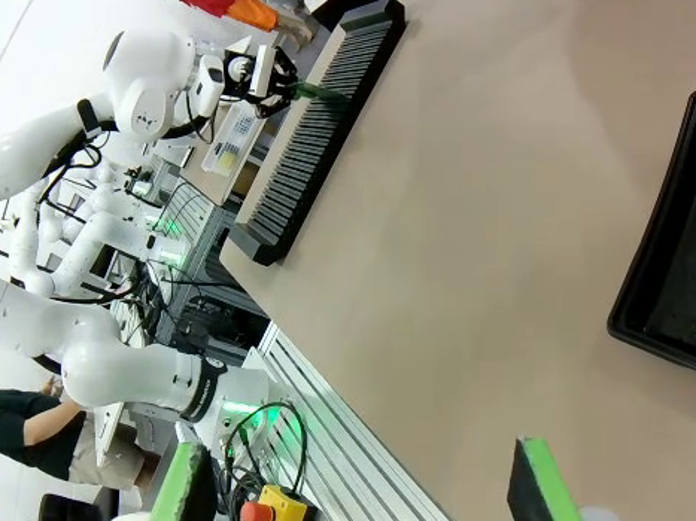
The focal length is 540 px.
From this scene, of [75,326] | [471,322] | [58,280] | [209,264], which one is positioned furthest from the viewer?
[209,264]

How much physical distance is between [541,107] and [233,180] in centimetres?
161.4

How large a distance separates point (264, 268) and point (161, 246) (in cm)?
119.8

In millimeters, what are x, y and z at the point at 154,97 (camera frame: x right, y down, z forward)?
(-290, -250, 751)

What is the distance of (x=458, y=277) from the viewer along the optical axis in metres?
0.498

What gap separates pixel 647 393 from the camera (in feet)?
0.983

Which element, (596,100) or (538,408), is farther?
(596,100)

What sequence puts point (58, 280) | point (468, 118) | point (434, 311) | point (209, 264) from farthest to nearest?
point (209, 264) → point (58, 280) → point (468, 118) → point (434, 311)

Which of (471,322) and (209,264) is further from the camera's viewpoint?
(209,264)

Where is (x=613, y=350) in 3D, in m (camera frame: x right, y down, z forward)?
(0.183, 0.059, 0.335)

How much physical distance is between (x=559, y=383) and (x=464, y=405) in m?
0.093

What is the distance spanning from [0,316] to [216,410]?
42.3cm

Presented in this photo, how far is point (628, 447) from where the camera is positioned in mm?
294

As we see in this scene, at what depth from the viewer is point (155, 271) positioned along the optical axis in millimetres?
2005

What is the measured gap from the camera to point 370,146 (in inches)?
29.58

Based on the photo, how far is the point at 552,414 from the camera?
1.159 feet

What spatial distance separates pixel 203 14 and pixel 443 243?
4.927m

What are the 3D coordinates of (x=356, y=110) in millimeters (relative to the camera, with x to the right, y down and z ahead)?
(14, -236, 823)

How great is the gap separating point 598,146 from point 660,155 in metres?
0.065

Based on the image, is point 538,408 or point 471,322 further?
point 471,322

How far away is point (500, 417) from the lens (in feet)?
1.281

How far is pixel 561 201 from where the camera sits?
427 mm

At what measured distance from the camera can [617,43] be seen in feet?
1.420
